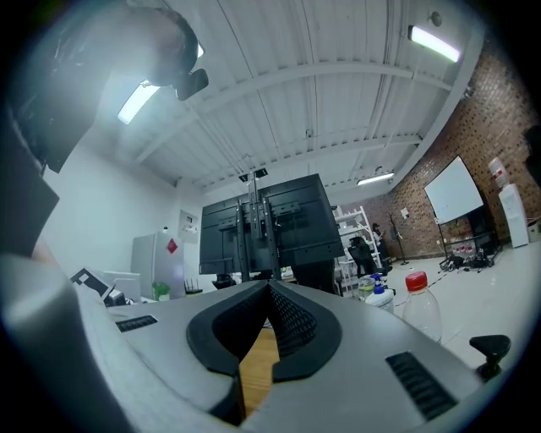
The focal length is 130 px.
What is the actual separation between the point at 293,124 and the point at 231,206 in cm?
187.9

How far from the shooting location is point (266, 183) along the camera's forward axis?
359.8 centimetres

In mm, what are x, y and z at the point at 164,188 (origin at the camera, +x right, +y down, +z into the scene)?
(-2328, -599, 2300)

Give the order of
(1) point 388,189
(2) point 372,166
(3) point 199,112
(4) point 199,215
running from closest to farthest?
1. (3) point 199,112
2. (4) point 199,215
3. (2) point 372,166
4. (1) point 388,189

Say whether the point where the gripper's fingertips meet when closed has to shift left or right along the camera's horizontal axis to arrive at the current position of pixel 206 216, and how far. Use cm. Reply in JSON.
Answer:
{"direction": "left", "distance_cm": 73.7}

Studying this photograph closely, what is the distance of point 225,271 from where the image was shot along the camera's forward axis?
1057mm

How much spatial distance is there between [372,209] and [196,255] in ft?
20.45

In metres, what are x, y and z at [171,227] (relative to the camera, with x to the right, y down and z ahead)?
(-2.021, 0.253, 2.212)

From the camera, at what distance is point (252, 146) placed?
7.712ft

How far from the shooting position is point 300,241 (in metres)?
0.99

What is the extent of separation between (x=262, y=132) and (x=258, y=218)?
1.85 meters

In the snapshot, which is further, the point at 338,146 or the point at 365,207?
the point at 365,207

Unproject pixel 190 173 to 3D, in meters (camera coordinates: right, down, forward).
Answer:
(-1.891, -0.985, 2.659)

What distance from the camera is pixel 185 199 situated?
8.661 feet

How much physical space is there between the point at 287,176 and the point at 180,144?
2.62 m

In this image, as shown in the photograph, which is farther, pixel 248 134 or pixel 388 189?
pixel 388 189

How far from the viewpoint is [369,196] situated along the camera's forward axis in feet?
14.81

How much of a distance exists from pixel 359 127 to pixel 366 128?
0.651ft

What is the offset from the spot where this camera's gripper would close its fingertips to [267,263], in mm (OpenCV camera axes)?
(-18, 323, 860)

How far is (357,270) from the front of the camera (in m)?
2.25

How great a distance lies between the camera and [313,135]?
88.87 inches

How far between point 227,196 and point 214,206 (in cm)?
255.0

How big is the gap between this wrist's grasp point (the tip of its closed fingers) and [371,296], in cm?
43.5

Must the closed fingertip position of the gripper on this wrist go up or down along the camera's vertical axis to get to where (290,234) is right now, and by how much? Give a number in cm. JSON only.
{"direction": "down", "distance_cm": 10.4}

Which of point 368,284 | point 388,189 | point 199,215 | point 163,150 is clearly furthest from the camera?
point 388,189

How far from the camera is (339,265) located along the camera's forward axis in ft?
10.45

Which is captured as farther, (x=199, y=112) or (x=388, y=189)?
(x=388, y=189)
